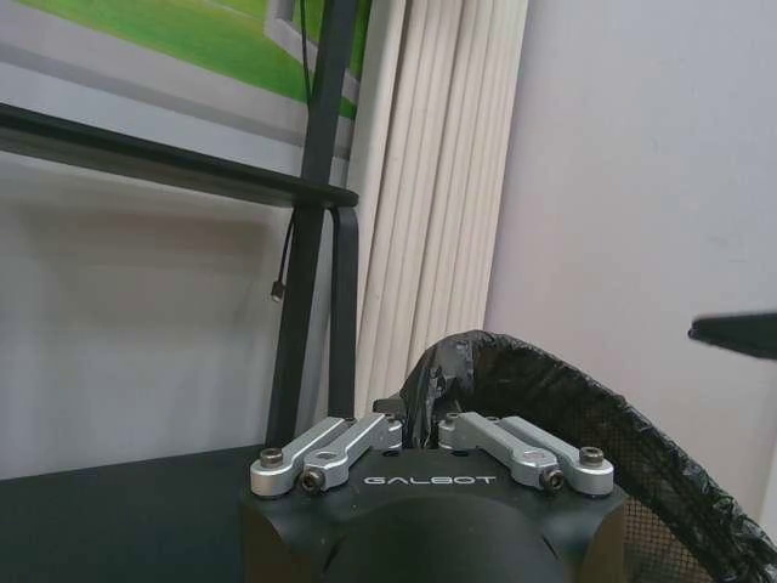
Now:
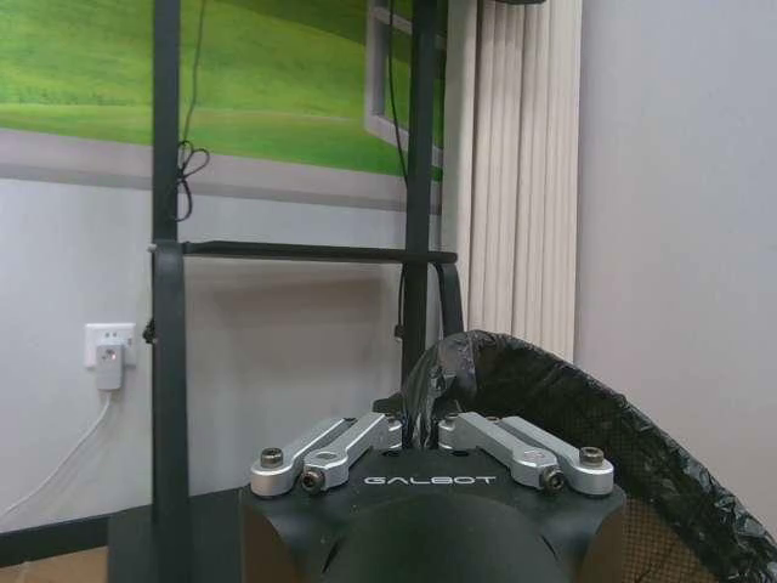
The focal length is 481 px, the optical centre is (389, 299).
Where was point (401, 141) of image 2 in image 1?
[308, 58]
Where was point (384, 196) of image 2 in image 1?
[279, 122]
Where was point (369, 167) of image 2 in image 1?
[265, 82]
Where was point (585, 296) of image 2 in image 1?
[499, 279]
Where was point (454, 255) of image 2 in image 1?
[357, 199]
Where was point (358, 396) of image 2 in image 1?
[224, 366]
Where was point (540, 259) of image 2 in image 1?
[456, 228]
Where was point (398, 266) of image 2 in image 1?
[289, 211]
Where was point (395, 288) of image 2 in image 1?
[281, 237]
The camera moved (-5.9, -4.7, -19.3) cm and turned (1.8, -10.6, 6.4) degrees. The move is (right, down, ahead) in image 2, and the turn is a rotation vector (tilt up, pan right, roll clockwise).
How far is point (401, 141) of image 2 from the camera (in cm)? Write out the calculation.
In image 1: (308, 58)
Lens distortion: small
Corrected for the turn = (308, 58) rotated by (-1.8, 10.6, -6.4) degrees = (374, 86)
Shift in y = 86 - 141 = -55 px
Pixels from centre = 86 - 299 = -213 px
Depth = (focal length * move down - pixels from centre * move ahead) / shift = (481 * (-4.7) - (-213) * (-19.3)) / (-55) = (-2260.7 - 4110.9) / (-55) = -6371.6 / (-55) = 115.8 cm
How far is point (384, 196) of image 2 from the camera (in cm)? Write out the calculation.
In image 1: (279, 122)
Lens distortion: small
Corrected for the turn = (279, 122) rotated by (-1.8, 10.6, -6.4) degrees = (353, 152)
Shift in y = 152 - 196 = -44 px
Pixels from centre = 152 - 299 = -147 px
Depth = (focal length * move down - pixels from centre * move ahead) / shift = (481 * (-4.7) - (-147) * (-19.3)) / (-44) = (-2260.7 - 2837.1) / (-44) = -5097.8 / (-44) = 115.9 cm
